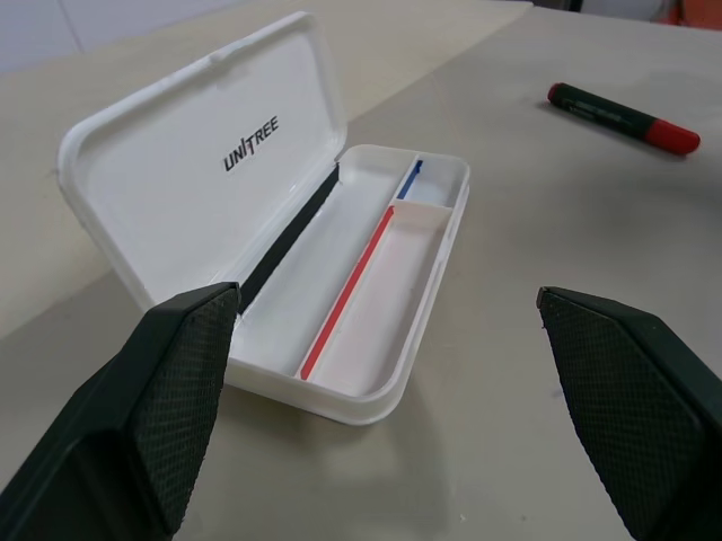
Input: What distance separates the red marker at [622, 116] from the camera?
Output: 38.7 centimeters
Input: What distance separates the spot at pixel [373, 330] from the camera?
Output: 21.3 centimeters
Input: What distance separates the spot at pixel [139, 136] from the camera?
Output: 14.9 centimeters
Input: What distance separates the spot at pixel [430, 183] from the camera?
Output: 29.6 centimeters
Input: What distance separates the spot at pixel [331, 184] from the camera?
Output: 29.0 centimeters
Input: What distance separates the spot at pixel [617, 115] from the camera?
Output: 39.0 centimeters
